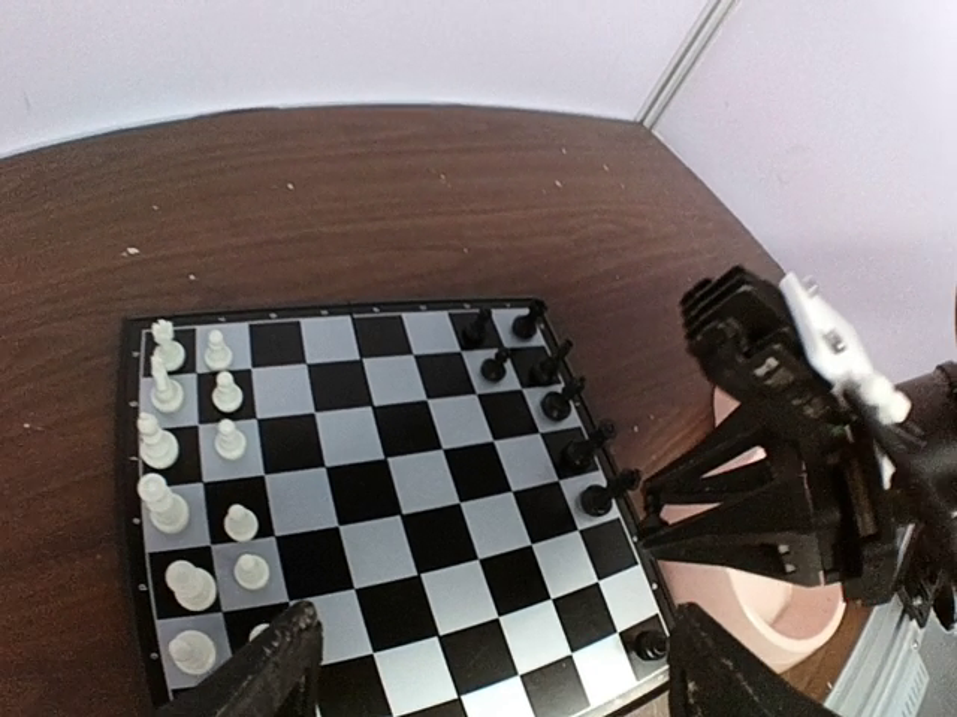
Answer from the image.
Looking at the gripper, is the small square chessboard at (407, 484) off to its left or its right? Left
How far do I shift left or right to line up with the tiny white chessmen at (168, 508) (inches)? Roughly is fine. 6 inches left
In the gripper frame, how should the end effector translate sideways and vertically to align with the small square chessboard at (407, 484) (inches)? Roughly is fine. 2 inches left, 3 inches down
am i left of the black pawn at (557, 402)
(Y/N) Y
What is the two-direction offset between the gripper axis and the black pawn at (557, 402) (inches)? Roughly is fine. 1 inch right, 2 inches down
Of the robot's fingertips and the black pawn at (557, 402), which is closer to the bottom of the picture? The robot's fingertips
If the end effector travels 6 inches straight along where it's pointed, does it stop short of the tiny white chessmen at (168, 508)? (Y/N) N
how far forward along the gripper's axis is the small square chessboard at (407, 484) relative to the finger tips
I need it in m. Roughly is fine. 0.14 metres
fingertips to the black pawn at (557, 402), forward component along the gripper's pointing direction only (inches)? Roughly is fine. 8 inches
